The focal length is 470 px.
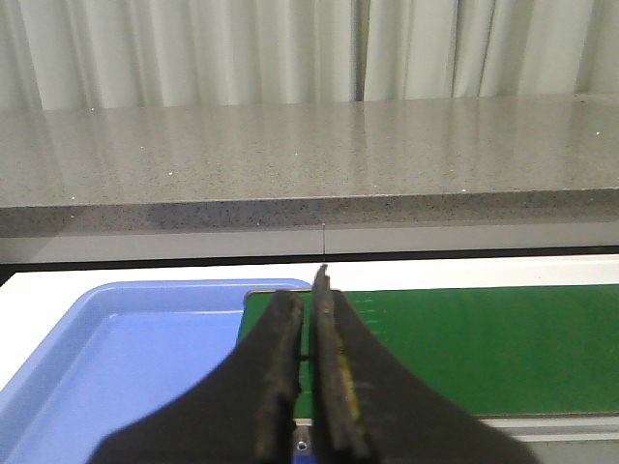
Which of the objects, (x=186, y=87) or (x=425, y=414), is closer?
(x=425, y=414)

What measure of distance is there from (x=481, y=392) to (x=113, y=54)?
3.515 feet

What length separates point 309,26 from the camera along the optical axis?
1074mm

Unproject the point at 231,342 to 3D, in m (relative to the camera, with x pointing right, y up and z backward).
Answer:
(-0.080, -0.135, -0.484)

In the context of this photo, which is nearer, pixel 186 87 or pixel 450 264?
pixel 450 264

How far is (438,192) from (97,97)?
3.002 feet

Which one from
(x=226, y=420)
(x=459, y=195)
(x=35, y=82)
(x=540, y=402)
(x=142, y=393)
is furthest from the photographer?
(x=35, y=82)

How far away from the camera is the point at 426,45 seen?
1.065m

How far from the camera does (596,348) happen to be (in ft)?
1.179

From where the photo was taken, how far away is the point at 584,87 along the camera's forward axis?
1.136 meters

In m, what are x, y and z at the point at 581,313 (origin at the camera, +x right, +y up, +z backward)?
(0.225, -0.086, -0.397)

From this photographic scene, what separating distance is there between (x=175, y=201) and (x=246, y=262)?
124 millimetres

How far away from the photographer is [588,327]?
1.252ft

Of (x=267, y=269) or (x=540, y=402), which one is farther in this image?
(x=267, y=269)

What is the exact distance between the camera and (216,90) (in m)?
1.132

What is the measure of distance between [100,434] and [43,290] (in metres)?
0.276

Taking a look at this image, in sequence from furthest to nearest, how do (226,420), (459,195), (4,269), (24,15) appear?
(24,15) > (4,269) > (459,195) > (226,420)

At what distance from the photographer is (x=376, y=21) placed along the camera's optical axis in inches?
41.35

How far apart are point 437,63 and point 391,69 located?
0.104 metres

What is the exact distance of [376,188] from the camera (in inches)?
24.22

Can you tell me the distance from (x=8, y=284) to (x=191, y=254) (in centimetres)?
23.1

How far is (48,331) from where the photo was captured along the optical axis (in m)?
0.517

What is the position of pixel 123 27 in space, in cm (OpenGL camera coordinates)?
(-42.3, 41.4, -108.2)
